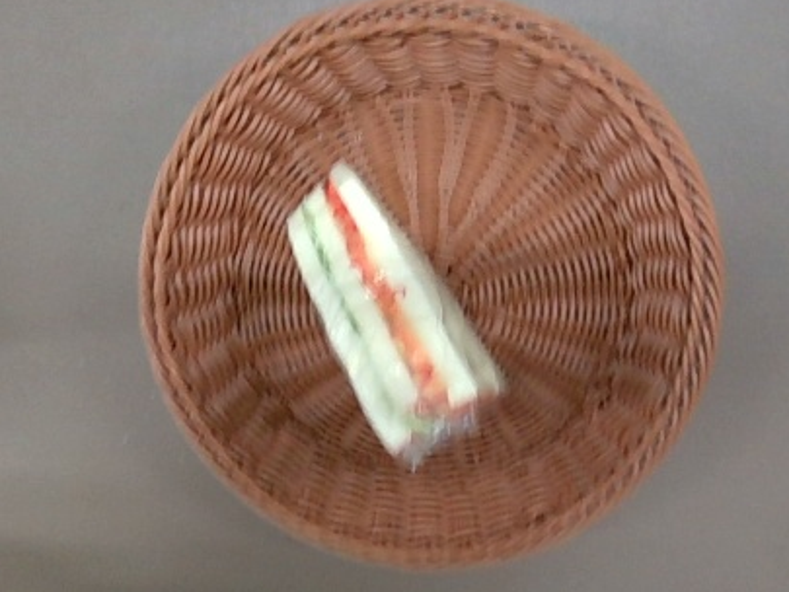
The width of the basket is two hundred eighty-seven millimetres.
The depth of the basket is three hundred ninety-six millimetres.
